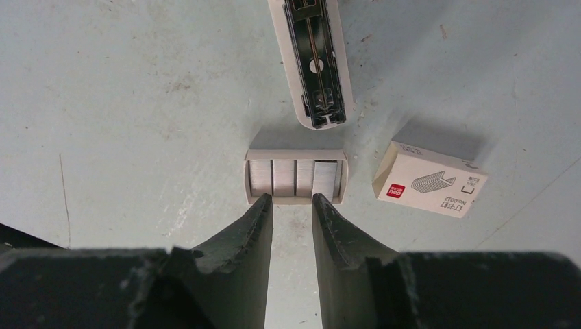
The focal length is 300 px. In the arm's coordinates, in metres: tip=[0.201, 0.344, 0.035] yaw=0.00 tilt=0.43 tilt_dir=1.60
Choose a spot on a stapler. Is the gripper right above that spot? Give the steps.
Stapler: pixel (305, 18)
Spot straight below the gripper: (292, 179)
Gap right in the image ≈ 0.007 m
Gap up in the image ≈ 0.083 m
Image right, in the arm's axes = (cos(yaw), sin(yaw)) = (cos(0.00), sin(0.00)) = (1.000, 0.000)
Image up, in the arm's axes = (-sin(yaw), cos(yaw)) = (0.000, 1.000)
Move = gap right * image right + gap up * image up = 0.007 * (1.000, 0.000) + 0.083 * (0.000, 1.000) = (0.007, 0.083) m
New position = tip + move = (0.201, 0.344) + (0.007, 0.083) = (0.208, 0.427) m
Length of the move = sqrt(0.007^2 + 0.083^2) = 0.083 m
Lined up (within 0.02 m)? 0.083 >= 0.02, so no
